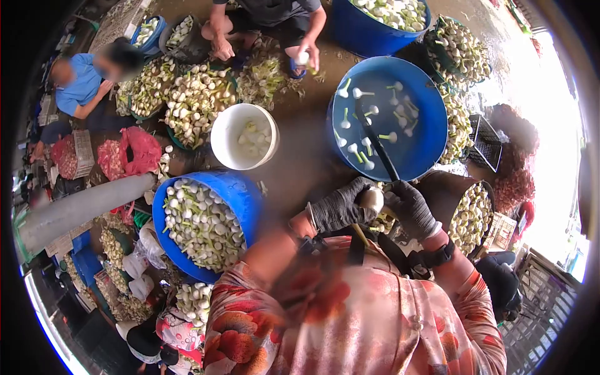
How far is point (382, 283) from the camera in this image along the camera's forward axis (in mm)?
222

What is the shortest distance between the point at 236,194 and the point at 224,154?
205mm

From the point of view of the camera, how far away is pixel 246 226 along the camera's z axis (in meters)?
0.84

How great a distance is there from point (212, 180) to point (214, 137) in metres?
0.20

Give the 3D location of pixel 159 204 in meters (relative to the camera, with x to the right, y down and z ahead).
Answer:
(-0.771, 0.072, 0.839)

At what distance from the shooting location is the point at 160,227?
0.88 m

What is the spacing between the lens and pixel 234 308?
0.22m

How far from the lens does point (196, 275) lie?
36.77 inches

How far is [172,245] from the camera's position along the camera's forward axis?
918 millimetres

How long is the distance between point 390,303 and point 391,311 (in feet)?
0.04

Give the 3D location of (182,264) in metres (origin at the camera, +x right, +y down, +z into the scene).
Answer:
(-0.689, 0.427, 0.902)

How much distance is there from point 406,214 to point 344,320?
231 millimetres

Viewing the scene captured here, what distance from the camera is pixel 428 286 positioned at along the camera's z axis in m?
0.23

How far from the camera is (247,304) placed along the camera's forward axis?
236 mm

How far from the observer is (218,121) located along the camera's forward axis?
79.3 cm

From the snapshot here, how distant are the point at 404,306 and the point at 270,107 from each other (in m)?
1.22

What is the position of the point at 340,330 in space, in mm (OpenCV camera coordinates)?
(42, 148, 162)

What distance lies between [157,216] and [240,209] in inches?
20.65
